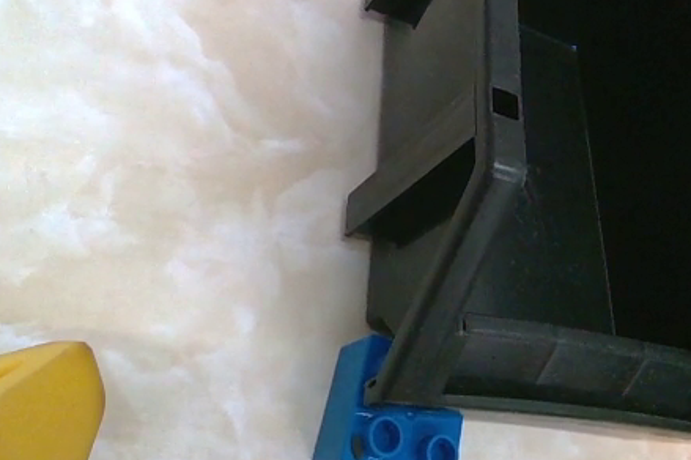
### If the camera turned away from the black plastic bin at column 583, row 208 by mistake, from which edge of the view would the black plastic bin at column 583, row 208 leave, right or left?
Right.

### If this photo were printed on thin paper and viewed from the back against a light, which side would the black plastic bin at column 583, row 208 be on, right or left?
Left.

